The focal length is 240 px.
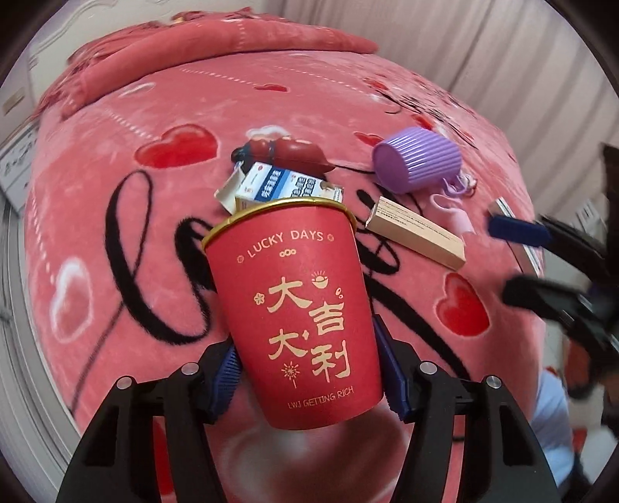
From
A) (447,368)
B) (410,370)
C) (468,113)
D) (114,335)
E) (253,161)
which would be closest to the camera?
(410,370)

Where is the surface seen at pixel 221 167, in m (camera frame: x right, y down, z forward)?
(-0.074, -0.085, 0.183)

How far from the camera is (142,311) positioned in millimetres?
111

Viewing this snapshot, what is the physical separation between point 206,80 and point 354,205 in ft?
1.312

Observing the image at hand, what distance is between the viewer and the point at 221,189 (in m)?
0.145

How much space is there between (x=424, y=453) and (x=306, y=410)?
0.041 meters

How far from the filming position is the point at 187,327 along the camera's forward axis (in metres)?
0.114

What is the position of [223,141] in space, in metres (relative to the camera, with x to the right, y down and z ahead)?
(-0.085, -0.127, 0.207)

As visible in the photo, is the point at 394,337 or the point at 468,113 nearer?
the point at 394,337

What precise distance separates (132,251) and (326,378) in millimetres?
143

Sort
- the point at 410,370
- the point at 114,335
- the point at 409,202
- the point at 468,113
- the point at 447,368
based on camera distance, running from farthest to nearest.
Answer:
1. the point at 468,113
2. the point at 409,202
3. the point at 447,368
4. the point at 114,335
5. the point at 410,370

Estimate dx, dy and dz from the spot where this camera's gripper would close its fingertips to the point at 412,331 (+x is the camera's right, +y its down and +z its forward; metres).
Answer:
(0.068, 0.007, 0.009)

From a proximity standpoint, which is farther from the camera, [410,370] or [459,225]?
[459,225]

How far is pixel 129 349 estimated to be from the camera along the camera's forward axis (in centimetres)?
9.8

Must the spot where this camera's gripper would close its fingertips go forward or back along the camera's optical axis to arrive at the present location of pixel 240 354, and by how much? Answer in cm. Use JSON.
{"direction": "back", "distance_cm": 4.2}

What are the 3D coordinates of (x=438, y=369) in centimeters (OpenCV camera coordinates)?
(4.7, 3.7, 7.1)

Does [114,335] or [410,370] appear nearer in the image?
[410,370]

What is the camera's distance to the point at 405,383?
6.9 centimetres

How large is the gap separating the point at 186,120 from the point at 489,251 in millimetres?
376

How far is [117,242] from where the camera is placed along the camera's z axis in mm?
128

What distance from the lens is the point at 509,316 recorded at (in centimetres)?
16.2

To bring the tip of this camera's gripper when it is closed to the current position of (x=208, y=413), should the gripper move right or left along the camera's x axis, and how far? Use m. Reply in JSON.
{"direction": "left", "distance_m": 0.031}

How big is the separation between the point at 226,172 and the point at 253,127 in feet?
0.296

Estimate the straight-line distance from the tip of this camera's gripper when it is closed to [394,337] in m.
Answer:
0.054

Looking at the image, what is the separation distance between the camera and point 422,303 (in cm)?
15.3

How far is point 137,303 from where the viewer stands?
0.113 metres

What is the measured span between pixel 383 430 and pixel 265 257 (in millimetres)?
109
